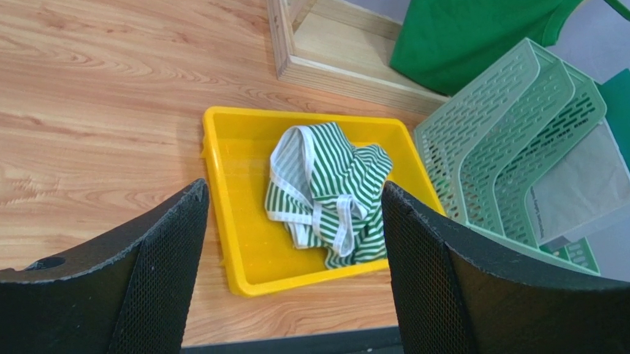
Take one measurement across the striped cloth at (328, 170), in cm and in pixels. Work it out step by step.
Actual span ≈ 17.3 cm
Opposite edges: (324, 246), (332, 122)
Span in the image = √((332 - 324)² + (246 - 122)²) = 124 px
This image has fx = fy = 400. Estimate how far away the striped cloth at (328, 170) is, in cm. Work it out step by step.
Distance = focal length · actual span / span in the image = 400 · 17.3 / 124 = 55.8 cm
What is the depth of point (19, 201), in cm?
42.1
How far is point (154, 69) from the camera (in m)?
0.600
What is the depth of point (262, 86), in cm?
69.0
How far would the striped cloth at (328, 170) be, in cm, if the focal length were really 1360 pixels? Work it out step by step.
Distance = focal length · actual span / span in the image = 1360 · 17.3 / 124 = 189.7 cm
